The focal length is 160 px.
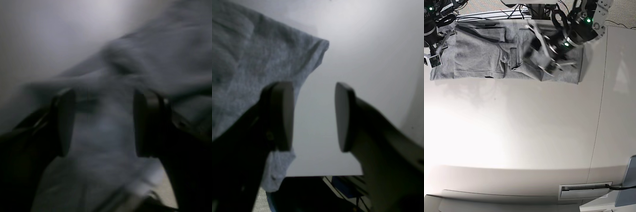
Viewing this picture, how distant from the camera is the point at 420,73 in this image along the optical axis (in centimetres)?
41.7

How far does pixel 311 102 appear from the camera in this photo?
0.817 ft

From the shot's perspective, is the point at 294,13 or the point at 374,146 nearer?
the point at 374,146

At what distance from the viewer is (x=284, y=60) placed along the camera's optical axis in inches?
8.44

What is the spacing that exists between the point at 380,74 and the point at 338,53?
4.59 inches

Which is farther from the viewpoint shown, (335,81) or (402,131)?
(402,131)

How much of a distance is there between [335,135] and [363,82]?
4.47 inches

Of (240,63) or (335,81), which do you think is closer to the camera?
(240,63)

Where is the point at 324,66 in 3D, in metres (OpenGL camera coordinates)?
(0.009, 0.063, -0.254)

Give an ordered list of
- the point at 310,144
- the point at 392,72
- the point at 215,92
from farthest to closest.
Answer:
1. the point at 392,72
2. the point at 310,144
3. the point at 215,92

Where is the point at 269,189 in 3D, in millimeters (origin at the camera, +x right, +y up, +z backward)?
(-63, -108, -206)

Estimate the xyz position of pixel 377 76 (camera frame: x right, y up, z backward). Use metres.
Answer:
(0.121, 0.059, -0.329)

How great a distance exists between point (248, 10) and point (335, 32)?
0.13 meters

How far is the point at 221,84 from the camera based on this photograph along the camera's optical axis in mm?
176

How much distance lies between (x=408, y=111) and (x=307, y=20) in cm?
32.8

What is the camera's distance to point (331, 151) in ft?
0.92

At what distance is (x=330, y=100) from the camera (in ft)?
0.88

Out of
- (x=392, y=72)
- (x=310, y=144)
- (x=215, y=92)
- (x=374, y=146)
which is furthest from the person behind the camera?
(x=392, y=72)

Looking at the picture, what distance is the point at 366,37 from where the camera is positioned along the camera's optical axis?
300mm

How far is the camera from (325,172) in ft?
0.92

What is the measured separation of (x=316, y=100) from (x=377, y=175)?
0.615 feet

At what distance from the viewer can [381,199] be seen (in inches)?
2.82

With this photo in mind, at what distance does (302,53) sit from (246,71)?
0.08 metres
